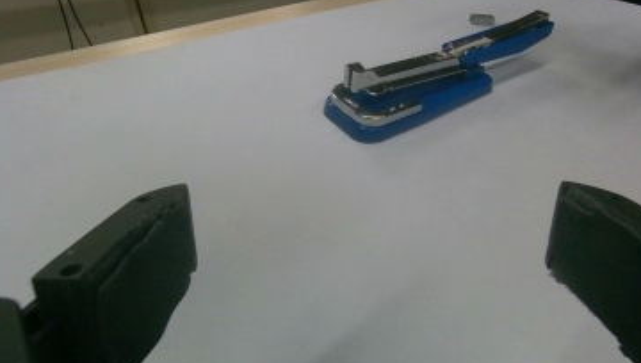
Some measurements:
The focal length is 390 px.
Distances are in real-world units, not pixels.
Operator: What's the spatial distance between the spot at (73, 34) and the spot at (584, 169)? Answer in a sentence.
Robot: A string stretched from the spot at (73, 34) to the spot at (584, 169) would measure 139.9cm.
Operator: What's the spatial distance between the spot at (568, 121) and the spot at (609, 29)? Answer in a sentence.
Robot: A string stretched from the spot at (568, 121) to the spot at (609, 29) would measure 22.2cm.
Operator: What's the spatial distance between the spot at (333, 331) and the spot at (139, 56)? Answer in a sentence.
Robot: A string stretched from the spot at (333, 331) to the spot at (139, 56) would measure 30.8cm.
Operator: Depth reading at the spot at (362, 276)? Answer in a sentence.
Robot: In camera coordinates, the spot at (362, 276) has a depth of 17.9cm.
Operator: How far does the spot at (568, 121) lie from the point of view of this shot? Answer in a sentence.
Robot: From where the picture was taken, the spot at (568, 121) is about 27.3cm away.
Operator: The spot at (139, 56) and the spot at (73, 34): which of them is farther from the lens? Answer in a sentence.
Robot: Of the two, the spot at (139, 56) and the spot at (73, 34), the farther is the spot at (73, 34).
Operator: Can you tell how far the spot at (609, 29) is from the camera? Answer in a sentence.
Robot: The picture puts the spot at (609, 29) at a depth of 40.3cm.
